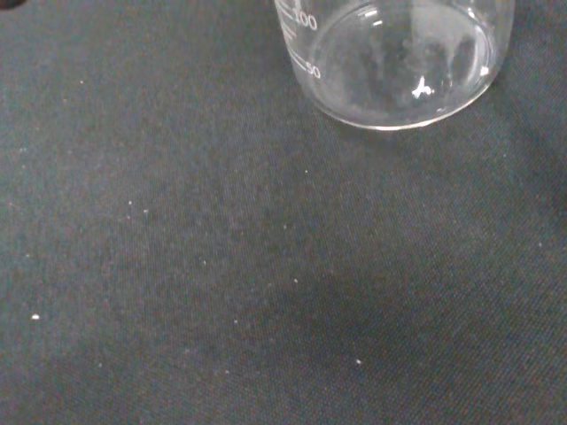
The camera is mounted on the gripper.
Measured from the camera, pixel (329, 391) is 12.1 cm away.
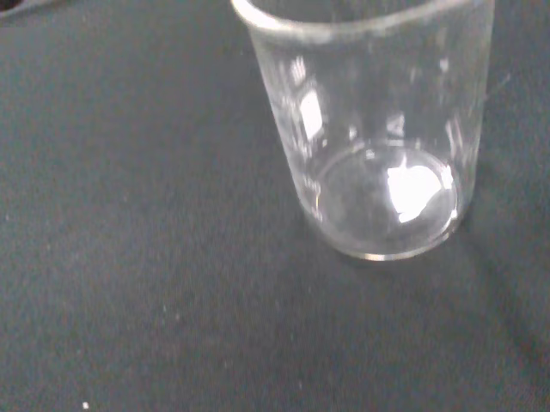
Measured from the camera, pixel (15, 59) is 31.8 cm away.
